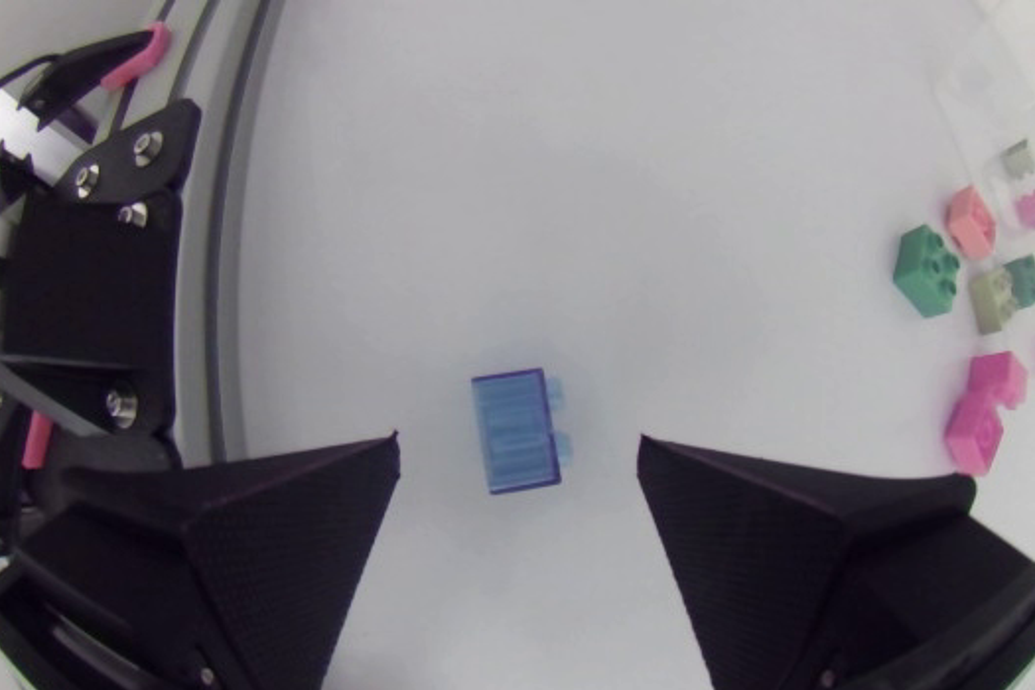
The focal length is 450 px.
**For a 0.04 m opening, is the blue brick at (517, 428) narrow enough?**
Yes

